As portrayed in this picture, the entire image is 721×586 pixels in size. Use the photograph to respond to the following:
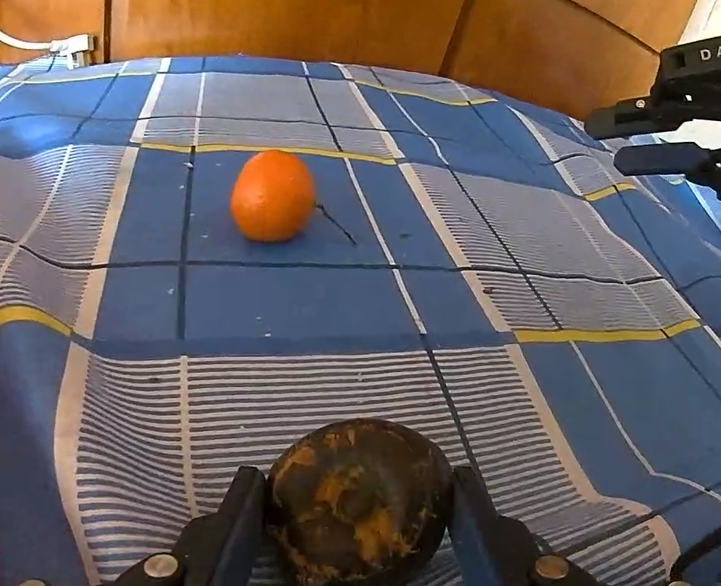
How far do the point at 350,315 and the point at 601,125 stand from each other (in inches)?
6.39

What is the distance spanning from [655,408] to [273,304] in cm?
18.8

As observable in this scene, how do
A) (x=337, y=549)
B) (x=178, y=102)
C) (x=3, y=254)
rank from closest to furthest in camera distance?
(x=337, y=549), (x=3, y=254), (x=178, y=102)

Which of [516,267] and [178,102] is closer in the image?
[516,267]

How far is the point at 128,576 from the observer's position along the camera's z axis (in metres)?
0.06

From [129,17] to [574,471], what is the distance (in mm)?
528

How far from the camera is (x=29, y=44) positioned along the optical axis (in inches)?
11.35

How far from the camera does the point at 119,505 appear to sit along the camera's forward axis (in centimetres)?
9.1

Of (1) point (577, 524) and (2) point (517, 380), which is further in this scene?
(2) point (517, 380)

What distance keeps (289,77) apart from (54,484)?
0.38 m

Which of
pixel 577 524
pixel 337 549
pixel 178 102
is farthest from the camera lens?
pixel 178 102

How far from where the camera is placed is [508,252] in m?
0.26

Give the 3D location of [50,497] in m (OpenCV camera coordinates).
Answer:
(-0.083, 0.051, 0.090)

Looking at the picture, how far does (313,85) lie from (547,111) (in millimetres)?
345

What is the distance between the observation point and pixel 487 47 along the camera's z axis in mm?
507

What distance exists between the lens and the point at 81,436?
0.10 metres

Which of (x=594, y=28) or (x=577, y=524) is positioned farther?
(x=594, y=28)

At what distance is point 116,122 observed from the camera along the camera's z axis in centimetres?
26.5

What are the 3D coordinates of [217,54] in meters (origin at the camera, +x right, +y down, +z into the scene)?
(-0.152, -0.266, 0.433)

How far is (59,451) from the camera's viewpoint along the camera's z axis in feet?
0.31

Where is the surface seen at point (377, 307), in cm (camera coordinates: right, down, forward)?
(0.7, 0.6, 19.3)

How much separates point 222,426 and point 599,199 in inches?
14.28

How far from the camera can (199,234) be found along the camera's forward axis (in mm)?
201
